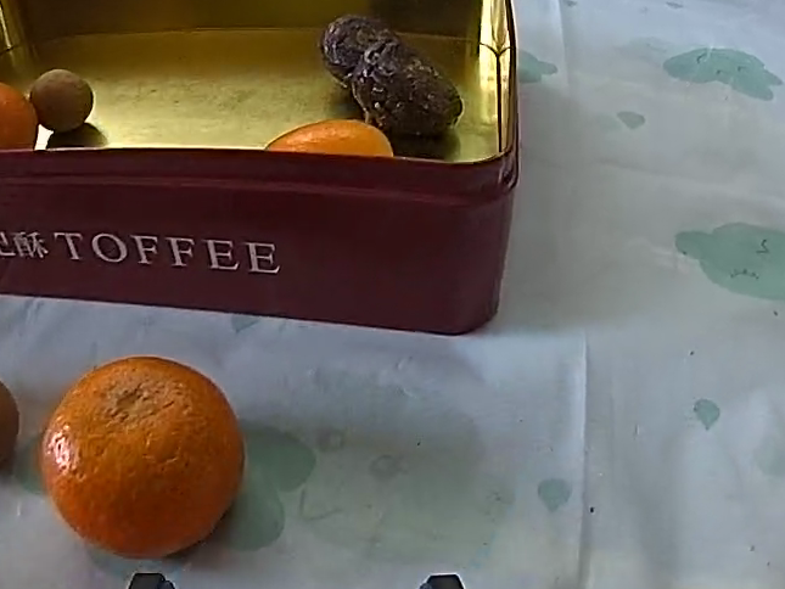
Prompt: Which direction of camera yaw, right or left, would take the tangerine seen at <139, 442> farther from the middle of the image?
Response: Right.

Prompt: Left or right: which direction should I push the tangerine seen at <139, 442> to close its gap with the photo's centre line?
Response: Right.

